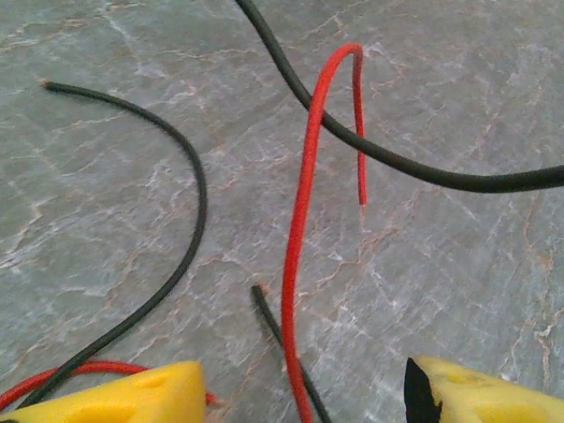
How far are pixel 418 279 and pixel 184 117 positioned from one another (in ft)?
0.43

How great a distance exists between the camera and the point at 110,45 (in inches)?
7.96

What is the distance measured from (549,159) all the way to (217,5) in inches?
9.19

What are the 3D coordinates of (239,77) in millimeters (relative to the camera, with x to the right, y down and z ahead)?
(-22, -68, 219)

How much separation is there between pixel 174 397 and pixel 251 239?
0.10 m

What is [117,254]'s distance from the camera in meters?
0.15

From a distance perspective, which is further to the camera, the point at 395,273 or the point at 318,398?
the point at 395,273

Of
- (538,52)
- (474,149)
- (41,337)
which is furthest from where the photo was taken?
(538,52)

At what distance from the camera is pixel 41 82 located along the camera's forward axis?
0.591ft

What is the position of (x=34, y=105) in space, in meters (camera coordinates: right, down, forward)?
(-0.099, -0.043, 0.174)

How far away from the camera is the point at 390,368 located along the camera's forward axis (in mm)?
165

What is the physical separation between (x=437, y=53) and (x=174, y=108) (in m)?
0.20

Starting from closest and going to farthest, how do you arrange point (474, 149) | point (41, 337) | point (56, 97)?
point (41, 337)
point (56, 97)
point (474, 149)

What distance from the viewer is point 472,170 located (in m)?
0.24

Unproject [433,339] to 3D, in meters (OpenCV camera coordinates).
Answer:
(0.065, 0.055, 0.178)

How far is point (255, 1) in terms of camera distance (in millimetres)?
255

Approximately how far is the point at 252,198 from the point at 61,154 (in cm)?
7.7

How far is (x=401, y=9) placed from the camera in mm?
309

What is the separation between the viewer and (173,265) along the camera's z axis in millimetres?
159

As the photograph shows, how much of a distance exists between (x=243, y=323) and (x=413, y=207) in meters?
0.11

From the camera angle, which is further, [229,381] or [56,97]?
[56,97]

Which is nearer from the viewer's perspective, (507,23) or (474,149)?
(474,149)

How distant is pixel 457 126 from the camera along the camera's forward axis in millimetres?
261
